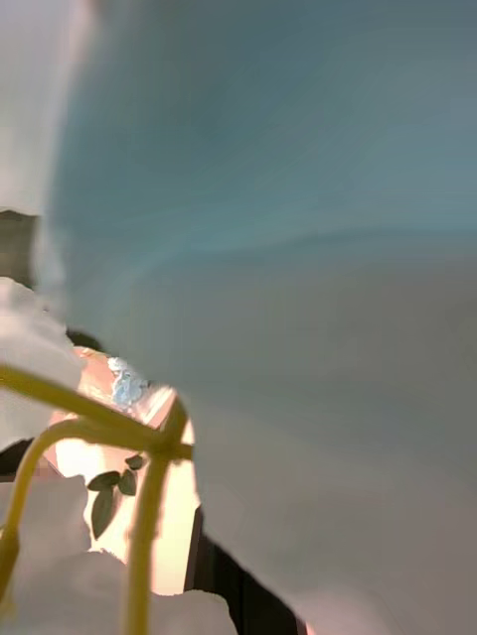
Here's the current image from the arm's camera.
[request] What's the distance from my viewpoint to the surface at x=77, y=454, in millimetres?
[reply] Its depth is about 812 millimetres.
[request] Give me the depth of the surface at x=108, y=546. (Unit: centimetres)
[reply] 56.6 centimetres from the camera.
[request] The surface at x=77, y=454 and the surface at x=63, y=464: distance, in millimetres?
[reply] They're about 51 millimetres apart.
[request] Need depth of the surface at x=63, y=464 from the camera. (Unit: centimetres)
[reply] 83.0 centimetres from the camera.
